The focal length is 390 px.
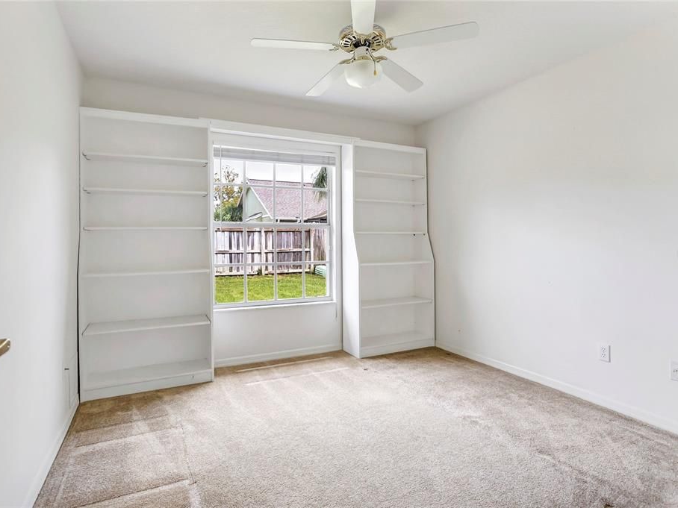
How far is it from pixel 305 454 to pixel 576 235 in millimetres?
2509

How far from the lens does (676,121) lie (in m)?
2.45

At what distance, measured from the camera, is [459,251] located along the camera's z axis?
13.6ft

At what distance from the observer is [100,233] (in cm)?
324

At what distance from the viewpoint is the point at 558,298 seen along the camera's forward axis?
3.16 m

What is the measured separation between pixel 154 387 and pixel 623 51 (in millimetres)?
4270

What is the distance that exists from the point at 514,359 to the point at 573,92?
2267mm

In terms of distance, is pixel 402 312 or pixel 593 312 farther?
pixel 402 312

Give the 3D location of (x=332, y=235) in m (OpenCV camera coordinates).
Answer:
(-0.07, -0.21, 4.37)

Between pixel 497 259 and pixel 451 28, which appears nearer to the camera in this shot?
pixel 451 28

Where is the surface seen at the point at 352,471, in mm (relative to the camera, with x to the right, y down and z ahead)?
(72, 1143, 2069)

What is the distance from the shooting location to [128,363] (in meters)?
3.39

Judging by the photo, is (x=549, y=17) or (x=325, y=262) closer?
(x=549, y=17)

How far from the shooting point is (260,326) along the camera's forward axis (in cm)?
397

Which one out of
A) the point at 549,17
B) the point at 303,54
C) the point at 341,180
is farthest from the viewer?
the point at 341,180

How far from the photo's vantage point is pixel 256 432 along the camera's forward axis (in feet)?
8.18

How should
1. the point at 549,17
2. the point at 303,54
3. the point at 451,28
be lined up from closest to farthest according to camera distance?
the point at 451,28 < the point at 549,17 < the point at 303,54

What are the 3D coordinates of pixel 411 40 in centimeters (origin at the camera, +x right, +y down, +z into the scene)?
(40, -117, 216)

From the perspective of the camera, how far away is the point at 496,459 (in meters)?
2.16

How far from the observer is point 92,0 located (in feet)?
7.37

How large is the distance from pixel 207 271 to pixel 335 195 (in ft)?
5.36

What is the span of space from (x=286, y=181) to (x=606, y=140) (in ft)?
9.25

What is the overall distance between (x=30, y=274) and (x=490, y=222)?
3.51 m
